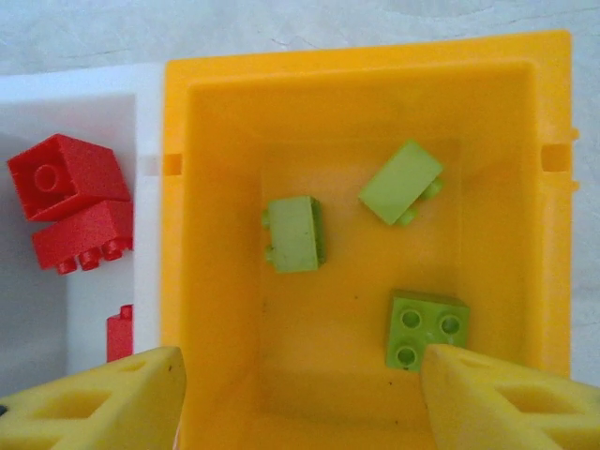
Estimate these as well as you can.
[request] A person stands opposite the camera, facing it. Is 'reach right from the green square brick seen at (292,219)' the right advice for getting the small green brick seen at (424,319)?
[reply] no
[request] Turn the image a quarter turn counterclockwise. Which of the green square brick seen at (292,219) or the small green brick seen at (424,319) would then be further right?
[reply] the small green brick
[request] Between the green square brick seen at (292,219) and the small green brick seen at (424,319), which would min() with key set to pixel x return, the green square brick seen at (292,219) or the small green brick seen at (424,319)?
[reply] the green square brick
